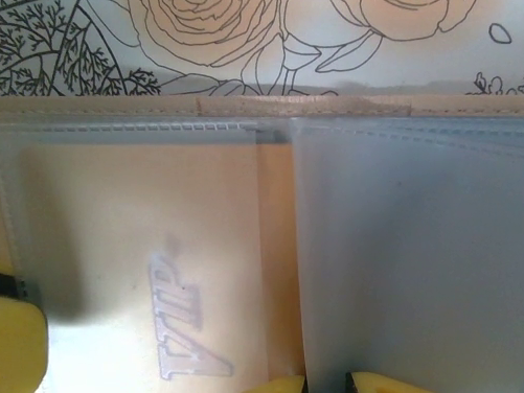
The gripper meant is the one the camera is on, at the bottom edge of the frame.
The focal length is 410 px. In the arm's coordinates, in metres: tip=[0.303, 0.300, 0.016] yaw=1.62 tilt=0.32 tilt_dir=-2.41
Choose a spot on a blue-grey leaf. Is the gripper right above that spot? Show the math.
Blue-grey leaf: at (447, 269)
Where the gripper would land: (329, 391)
Offset right in the image ≈ 0.025 m
Offset up in the image ≈ 0.032 m
Image right, in the arm's axes = (cos(yaw), sin(yaw)) = (cos(1.62), sin(1.62)) = (-0.049, 0.999)
Image up, in the arm's axes = (-sin(yaw), cos(yaw)) = (-0.999, -0.049)
Move = offset right × image right + offset up × image up = 0.025 × (-0.049, 0.999) + 0.032 × (-0.999, -0.049) = (-0.033, 0.023) m
Goal = tip + move = (0.303, 0.300) + (-0.033, 0.023) = (0.270, 0.323) m
Length of the move = √((-0.033)² + 0.023²) = 0.040 m
Lined up (within 0.02 m)? 0.040 ≥ 0.02, so no
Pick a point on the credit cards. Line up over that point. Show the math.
Credit cards: at (143, 246)
Where the gripper would land: (329, 391)
Offset right in the image ≈ -0.036 m
Offset up in the image ≈ 0.036 m
Image right, in the arm's axes = (cos(yaw), sin(yaw)) = (cos(1.62), sin(1.62)) = (-0.049, 0.999)
Image up, in the arm's axes = (-sin(yaw), cos(yaw)) = (-0.999, -0.049)
Move = offset right × image right + offset up × image up = -0.036 × (-0.049, 0.999) + 0.036 × (-0.999, -0.049) = (-0.034, -0.038) m
Goal = tip + move = (0.303, 0.300) + (-0.034, -0.038) = (0.269, 0.262) m
Length of the move = √((-0.034)² + (-0.038)²) = 0.051 m
Lined up before the move (within 0.02 m)? 0.051 ≥ 0.02, so no
